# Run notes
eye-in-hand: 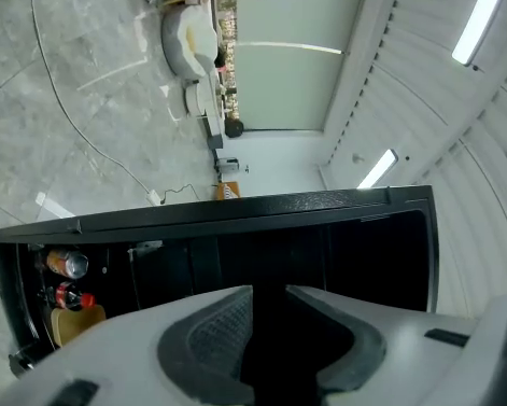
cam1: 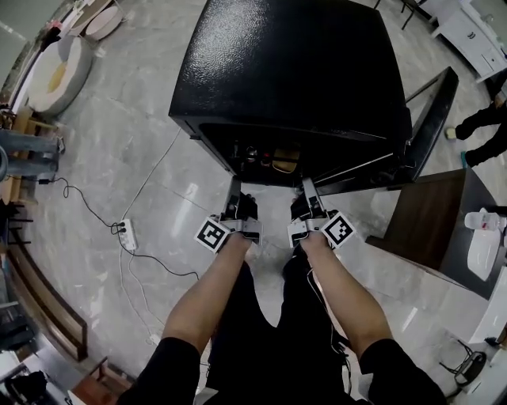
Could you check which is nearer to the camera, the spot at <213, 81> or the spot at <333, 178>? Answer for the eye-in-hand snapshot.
The spot at <213, 81>.

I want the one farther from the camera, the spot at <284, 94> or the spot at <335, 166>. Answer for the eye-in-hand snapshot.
The spot at <335, 166>.

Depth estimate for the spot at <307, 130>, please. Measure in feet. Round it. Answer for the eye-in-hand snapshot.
~11ft.

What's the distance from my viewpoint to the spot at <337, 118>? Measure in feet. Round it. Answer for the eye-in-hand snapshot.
~9ft.

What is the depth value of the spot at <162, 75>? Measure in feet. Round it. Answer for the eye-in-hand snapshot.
~4ft.

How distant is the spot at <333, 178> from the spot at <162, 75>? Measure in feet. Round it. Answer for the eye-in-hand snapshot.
~12ft.

